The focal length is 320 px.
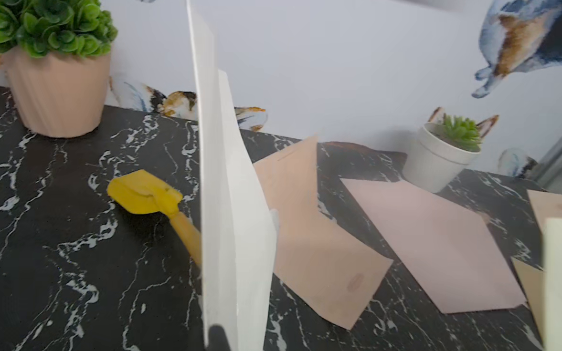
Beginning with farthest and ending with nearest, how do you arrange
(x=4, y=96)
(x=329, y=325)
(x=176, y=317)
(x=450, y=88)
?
1. (x=450, y=88)
2. (x=4, y=96)
3. (x=329, y=325)
4. (x=176, y=317)

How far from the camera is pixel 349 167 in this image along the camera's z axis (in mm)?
598

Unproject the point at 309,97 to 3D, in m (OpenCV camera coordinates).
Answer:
(0.044, -0.134, 0.605)

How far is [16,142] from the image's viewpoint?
347 mm

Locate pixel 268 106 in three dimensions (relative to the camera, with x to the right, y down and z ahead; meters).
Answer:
(-0.028, -0.120, 0.592)

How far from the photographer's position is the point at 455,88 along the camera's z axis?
2.229 ft

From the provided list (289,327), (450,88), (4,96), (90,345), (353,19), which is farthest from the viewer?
(450,88)

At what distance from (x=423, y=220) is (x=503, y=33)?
350 millimetres

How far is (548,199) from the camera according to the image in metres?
0.623

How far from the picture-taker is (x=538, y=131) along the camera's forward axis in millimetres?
794

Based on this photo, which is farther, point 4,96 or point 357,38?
point 357,38

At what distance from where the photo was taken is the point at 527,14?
0.628 m

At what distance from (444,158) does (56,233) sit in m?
0.557

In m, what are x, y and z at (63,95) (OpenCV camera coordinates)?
(-0.262, -0.091, 0.337)

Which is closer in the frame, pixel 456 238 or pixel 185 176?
pixel 185 176

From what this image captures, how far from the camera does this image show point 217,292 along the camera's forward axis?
0.090 metres

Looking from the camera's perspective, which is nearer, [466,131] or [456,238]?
[456,238]

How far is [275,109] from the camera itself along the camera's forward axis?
601 millimetres

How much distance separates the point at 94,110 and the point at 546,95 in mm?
827

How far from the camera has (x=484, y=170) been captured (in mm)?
822

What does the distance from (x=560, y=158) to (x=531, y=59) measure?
0.790 ft

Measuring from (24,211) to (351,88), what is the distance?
54.1 centimetres

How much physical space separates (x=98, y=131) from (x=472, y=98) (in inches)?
26.84
